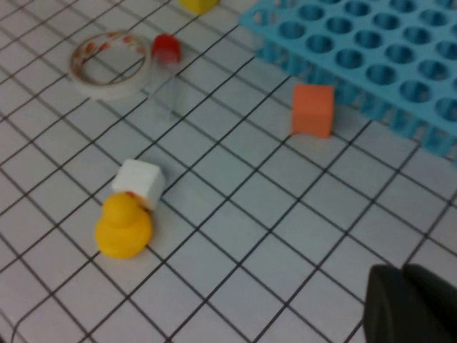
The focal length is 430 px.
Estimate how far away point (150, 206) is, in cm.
38.5
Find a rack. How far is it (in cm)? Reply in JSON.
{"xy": [360, 43], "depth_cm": 44.7}
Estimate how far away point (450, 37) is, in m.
0.42
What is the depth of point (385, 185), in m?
0.38
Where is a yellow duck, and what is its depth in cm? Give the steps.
Location: (124, 227)
Edge pixels: (115, 257), (134, 197)
Apparent size = sqrt((134 - 115)**2 + (257 - 197)**2) = 63 px
Physical size ~ 5.2 cm
Depth = focal length * physical size / apparent size = 430 * 5.2 / 63 = 35.5 cm
